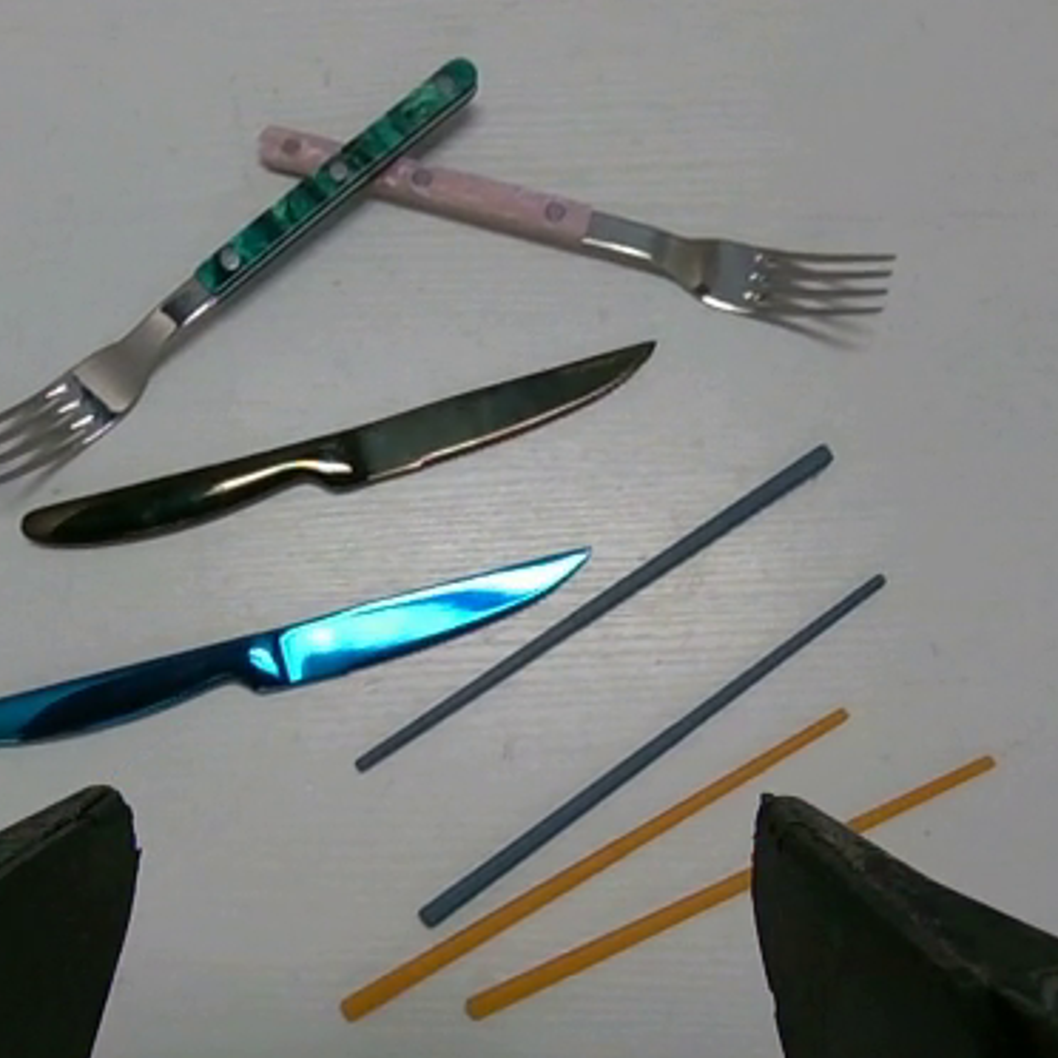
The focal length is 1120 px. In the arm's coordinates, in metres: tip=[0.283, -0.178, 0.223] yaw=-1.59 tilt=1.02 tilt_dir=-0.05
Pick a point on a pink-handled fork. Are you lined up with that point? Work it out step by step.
Pink-handled fork: at (558, 220)
Spot straight below the gripper: (433, 829)
Gap right in the picture ≈ 0.040 m
Gap up in the picture ≈ 0.205 m
Picture right, in the arm's axes = (cos(yaw), sin(yaw)) = (cos(-1.59), sin(-1.59)) = (-0.019, -1.000)
Picture up, in the arm's axes = (-sin(yaw), cos(yaw)) = (1.000, -0.019)
Move = gap right × picture right + gap up × picture up = 0.040 × (-0.019, -1.000) + 0.205 × (1.000, -0.019) = (0.204, -0.044) m
Target = tip + move = (0.283, -0.178) + (0.204, -0.044) = (0.487, -0.222) m
Distance to move = √(0.204² + (-0.044)²) = 0.209 m
Lined up (within 0.02 m)? 0.209 ≥ 0.02, so no
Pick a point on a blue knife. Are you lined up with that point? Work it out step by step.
Blue knife: at (274, 652)
Spot straight below the gripper: (433, 829)
Gap right in the picture ≈ -0.052 m
Gap up in the picture ≈ 0.057 m
Picture right, in the arm's axes = (cos(yaw), sin(yaw)) = (cos(-1.59), sin(-1.59)) = (-0.019, -1.000)
Picture up, in the arm's axes = (-sin(yaw), cos(yaw)) = (1.000, -0.019)
Move = gap right × picture right + gap up × picture up = -0.052 × (-0.019, -1.000) + 0.057 × (1.000, -0.019) = (0.058, 0.051) m
Target = tip + move = (0.283, -0.178) + (0.058, 0.051) = (0.341, -0.127) m
Distance to move = √(0.058² + 0.051²) = 0.077 m
Lined up (within 0.02 m)? 0.077 ≥ 0.02, so no
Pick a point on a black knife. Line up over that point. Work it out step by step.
Black knife: at (345, 453)
Spot straight below the gripper: (433, 829)
Gap right in the picture ≈ -0.030 m
Gap up in the picture ≈ 0.123 m
Picture right, in the arm's axes = (cos(yaw), sin(yaw)) = (cos(-1.59), sin(-1.59)) = (-0.019, -1.000)
Picture up, in the arm's axes = (-sin(yaw), cos(yaw)) = (1.000, -0.019)
Move = gap right × picture right + gap up × picture up = -0.030 × (-0.019, -1.000) + 0.123 × (1.000, -0.019) = (0.124, 0.028) m
Target = tip + move = (0.283, -0.178) + (0.124, 0.028) = (0.407, -0.150) m
Distance to move = √(0.124² + 0.028²) = 0.127 m
Already lined up (within 0.02 m)? 0.127 ≥ 0.02, so no
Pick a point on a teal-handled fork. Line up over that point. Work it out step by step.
Teal-handled fork: at (302, 211)
Spot straight below the gripper: (433, 829)
Gap right in the picture ≈ -0.045 m
Gap up in the picture ≈ 0.201 m
Picture right, in the arm's axes = (cos(yaw), sin(yaw)) = (cos(-1.59), sin(-1.59)) = (-0.019, -1.000)
Picture up, in the arm's axes = (-sin(yaw), cos(yaw)) = (1.000, -0.019)
Move = gap right × picture right + gap up × picture up = -0.045 × (-0.019, -1.000) + 0.201 × (1.000, -0.019) = (0.202, 0.041) m
Target = tip + move = (0.283, -0.178) + (0.202, 0.041) = (0.485, -0.137) m
Distance to move = √(0.202² + 0.041²) = 0.206 m
Already lined up (within 0.02 m)? 0.206 ≥ 0.02, so no
